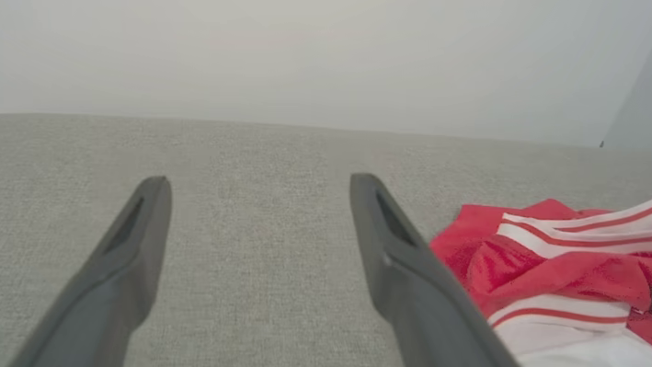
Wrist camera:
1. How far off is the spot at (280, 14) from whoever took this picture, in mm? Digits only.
566
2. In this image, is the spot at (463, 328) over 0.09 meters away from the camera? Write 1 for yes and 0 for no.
0
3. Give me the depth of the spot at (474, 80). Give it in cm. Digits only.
68.6
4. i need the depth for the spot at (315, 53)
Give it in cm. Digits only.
60.7
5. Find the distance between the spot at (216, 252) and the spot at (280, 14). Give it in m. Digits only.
0.383
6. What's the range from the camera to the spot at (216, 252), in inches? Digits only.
11.4
